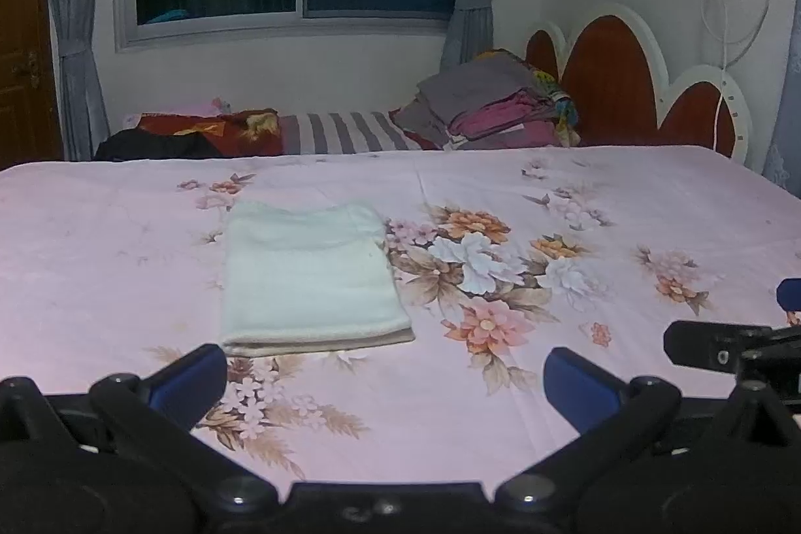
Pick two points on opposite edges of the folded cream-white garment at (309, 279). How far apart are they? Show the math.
Real size ≈ 17.6 cm
Edge pixels: (223, 279), (393, 279)
Size in the image = 393 − 223 = 170 px
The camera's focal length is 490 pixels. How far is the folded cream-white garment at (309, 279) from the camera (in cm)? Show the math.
Distance = focal length × real size ÷ size in the image = 490 × 17.6 ÷ 170 = 50.7 cm
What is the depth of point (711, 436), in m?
0.063
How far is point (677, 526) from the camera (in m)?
0.045
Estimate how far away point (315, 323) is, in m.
0.437
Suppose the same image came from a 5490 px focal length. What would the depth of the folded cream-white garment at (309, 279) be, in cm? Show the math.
Distance = focal length × real size ÷ size in the image = 5490 × 17.6 ÷ 170 = 568.4 cm
